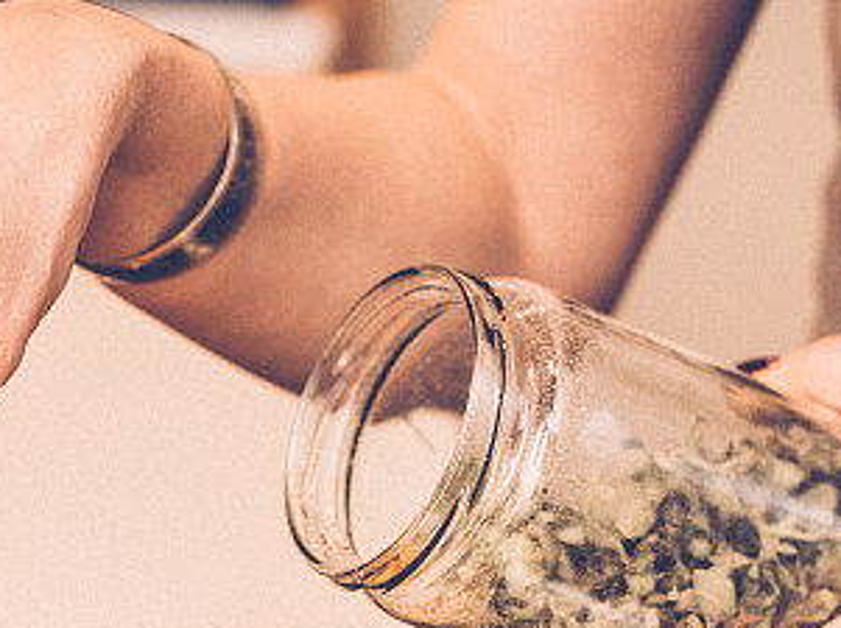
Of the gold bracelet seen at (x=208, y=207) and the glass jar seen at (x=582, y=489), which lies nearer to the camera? The glass jar.
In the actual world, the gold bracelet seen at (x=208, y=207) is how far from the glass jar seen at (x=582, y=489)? 160 mm.
